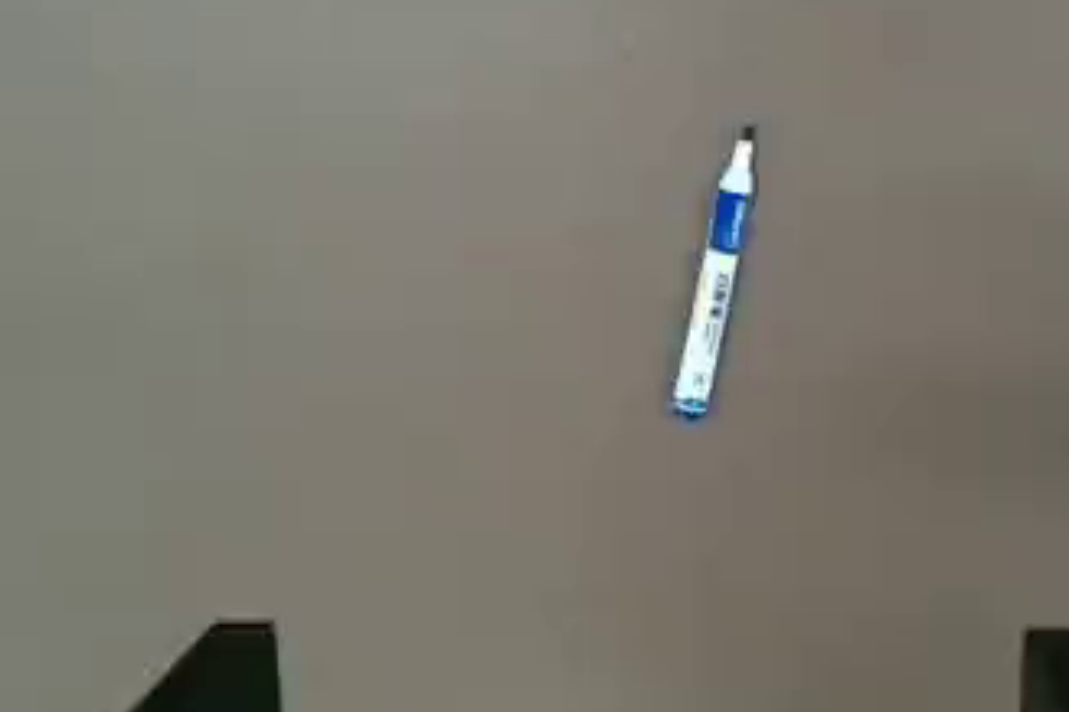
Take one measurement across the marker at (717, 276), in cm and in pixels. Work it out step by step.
Physical size ≈ 13.6 cm
Opposite edges: (687, 419), (749, 128)
Size in pixels = √((749 − 687)² + (419 − 128)²) = 298 px
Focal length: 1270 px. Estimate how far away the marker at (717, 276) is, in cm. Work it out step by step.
Depth = focal length × physical size ÷ size in pixels = 1270 × 13.6 ÷ 298 = 58.0 cm
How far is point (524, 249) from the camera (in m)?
0.589
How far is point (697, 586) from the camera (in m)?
0.605
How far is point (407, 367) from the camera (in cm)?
59.8
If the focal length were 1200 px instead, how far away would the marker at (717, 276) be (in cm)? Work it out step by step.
Depth = focal length × physical size ÷ size in pixels = 1200 × 13.6 ÷ 298 = 54.8 cm
